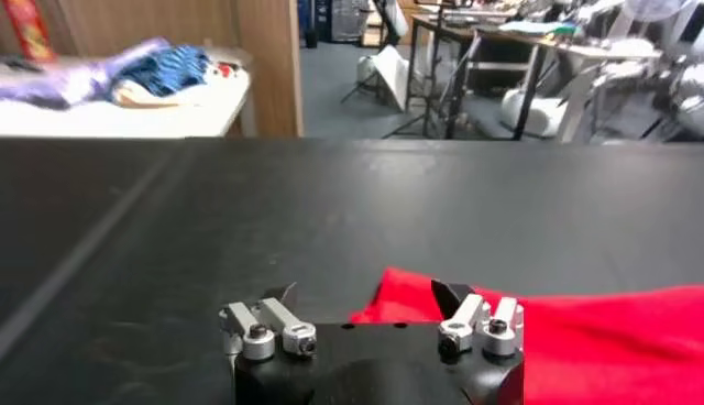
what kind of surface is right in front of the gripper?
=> A flat, dark black or grey tabletop.
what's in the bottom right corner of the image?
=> a red cloth
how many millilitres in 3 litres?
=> 3000 millilitres
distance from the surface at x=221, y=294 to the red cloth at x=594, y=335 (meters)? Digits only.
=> 0.293
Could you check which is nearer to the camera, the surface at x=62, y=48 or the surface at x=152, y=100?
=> surface at x=152, y=100
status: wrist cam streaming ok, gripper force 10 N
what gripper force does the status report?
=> 10 N
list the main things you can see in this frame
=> A two-fingered gripper, a red cloth, a dark table, a white table with a pile of fabrics, and cluttered equipment in the background.
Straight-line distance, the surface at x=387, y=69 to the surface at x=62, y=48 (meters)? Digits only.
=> 2.383
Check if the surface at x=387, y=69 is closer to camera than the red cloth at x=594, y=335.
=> Nope.
